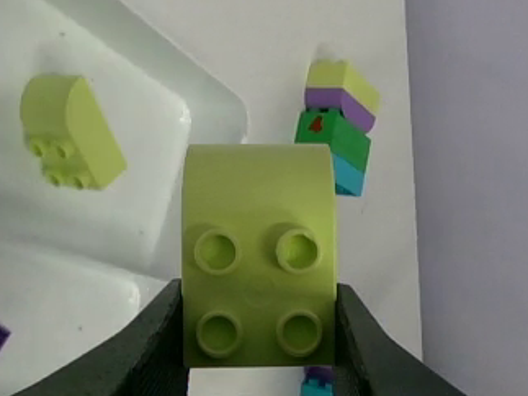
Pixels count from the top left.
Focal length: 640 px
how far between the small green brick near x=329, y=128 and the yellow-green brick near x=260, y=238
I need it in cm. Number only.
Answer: 35.0
